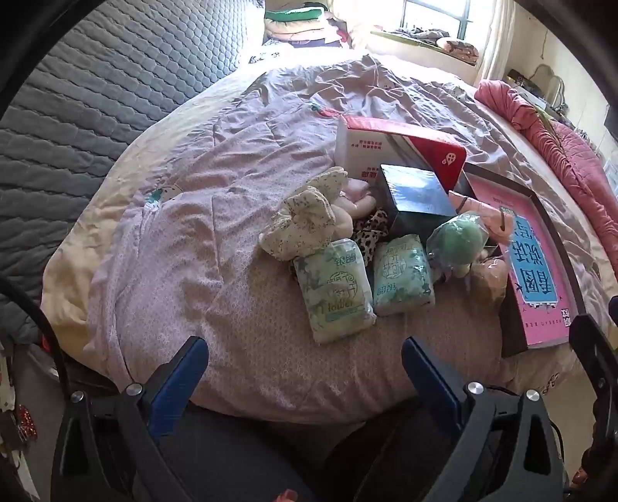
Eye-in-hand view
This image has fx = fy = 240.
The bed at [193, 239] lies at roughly 24.2 cm from the camera.
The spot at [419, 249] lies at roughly 20.3 cm from the camera.
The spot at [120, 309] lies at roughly 19.3 cm from the camera.
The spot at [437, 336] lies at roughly 20.1 cm from the camera.
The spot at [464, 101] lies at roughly 52.7 cm from the camera.
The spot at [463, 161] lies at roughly 25.5 cm from the camera.
